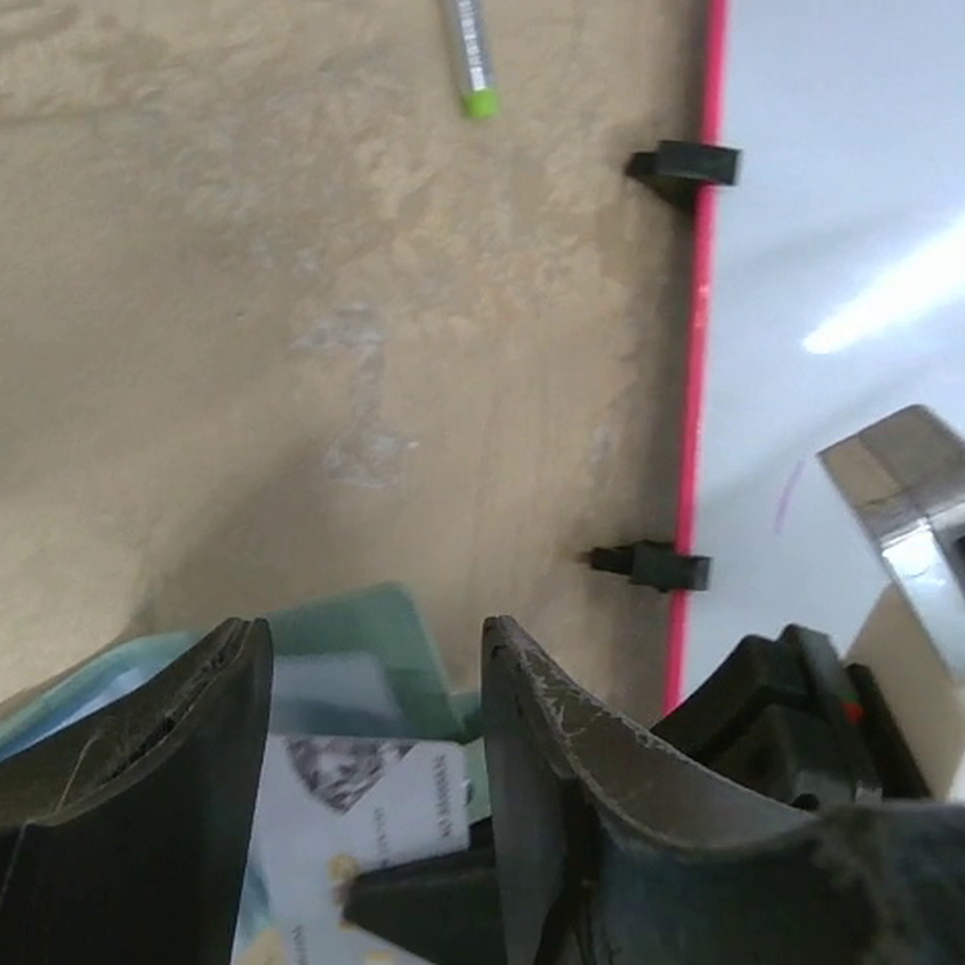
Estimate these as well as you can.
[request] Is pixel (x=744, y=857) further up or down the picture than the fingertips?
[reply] down
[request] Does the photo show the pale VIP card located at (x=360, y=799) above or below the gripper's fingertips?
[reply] below
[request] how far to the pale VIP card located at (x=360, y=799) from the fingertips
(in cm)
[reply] about 7.6 cm
